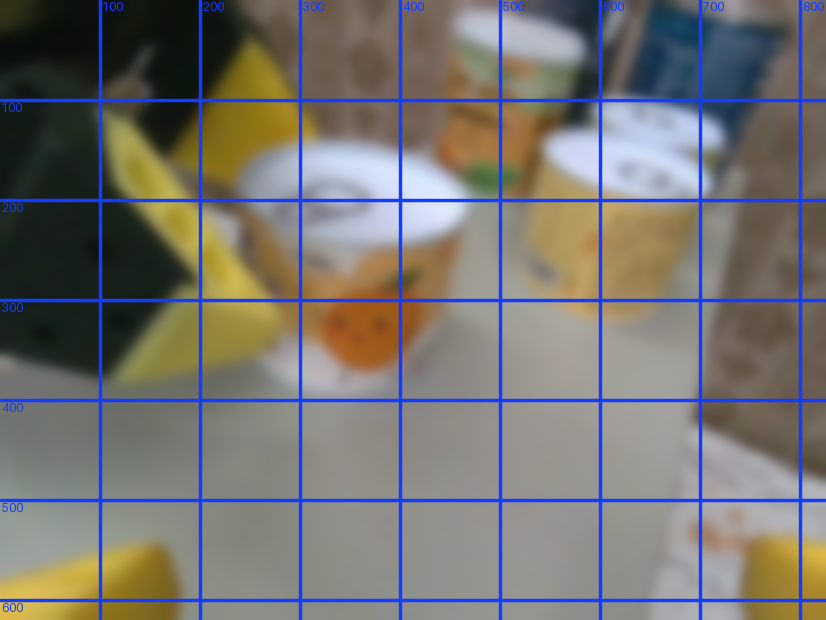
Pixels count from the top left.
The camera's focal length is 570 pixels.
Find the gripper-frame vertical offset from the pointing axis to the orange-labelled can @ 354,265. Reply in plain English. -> The gripper-frame vertical offset from the gripper line to the orange-labelled can @ 354,265 comes out to 25 millimeters up.
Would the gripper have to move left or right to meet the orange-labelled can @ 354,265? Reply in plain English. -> Horizontally, the orange-labelled can @ 354,265 is offset from the gripper to the left.
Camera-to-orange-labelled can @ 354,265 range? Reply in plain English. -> Looking through the camera, the orange-labelled can @ 354,265 is about 163 millimeters away.
